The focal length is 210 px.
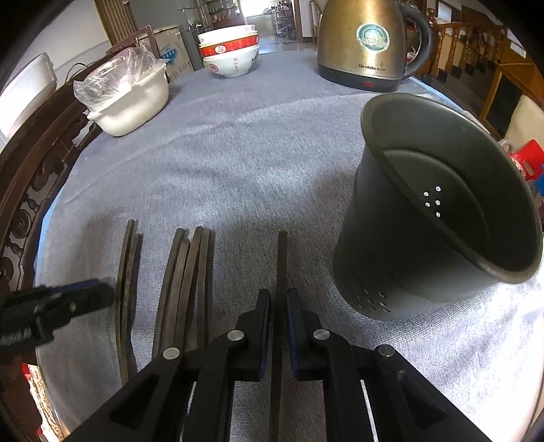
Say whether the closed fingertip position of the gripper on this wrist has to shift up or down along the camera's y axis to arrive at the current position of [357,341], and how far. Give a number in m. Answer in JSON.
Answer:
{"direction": "down", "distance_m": 0.024}

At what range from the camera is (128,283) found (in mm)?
141

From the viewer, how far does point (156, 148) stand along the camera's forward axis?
0.226 metres

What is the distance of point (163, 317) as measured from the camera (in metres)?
0.121

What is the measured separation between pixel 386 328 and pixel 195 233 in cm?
14.8

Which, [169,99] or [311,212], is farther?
[169,99]

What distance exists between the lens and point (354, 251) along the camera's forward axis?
0.080 m

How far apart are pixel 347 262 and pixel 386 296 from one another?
0.084ft

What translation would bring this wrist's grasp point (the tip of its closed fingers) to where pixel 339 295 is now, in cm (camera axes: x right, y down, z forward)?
(3.8, -0.2, -0.7)

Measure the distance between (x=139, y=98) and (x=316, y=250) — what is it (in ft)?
1.188

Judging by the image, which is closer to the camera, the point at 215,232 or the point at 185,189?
the point at 215,232

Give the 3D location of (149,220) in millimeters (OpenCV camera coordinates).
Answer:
(-117, -18, 169)

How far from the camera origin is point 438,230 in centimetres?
3.6

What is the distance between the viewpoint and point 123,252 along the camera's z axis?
153 mm

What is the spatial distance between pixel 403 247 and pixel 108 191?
12.10 inches

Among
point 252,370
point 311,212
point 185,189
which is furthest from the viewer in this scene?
point 185,189

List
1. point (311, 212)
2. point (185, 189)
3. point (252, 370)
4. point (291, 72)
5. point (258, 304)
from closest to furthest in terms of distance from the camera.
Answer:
point (252, 370) < point (258, 304) < point (311, 212) < point (185, 189) < point (291, 72)

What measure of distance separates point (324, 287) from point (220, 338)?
0.239ft

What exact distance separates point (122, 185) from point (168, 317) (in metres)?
0.189

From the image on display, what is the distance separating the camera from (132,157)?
23.0cm

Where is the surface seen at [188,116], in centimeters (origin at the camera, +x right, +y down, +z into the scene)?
(-13.1, -18.5, 25.4)

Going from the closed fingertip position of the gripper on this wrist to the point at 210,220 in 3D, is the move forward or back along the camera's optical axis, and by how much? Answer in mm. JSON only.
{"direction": "forward", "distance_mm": 29}

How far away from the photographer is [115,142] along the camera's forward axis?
27.5 centimetres

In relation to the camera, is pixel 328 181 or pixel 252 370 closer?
pixel 252 370

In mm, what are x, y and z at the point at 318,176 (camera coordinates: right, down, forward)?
(36, -52, 165)

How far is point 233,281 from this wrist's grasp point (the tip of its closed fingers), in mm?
30

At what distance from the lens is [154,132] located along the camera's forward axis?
25.1 centimetres
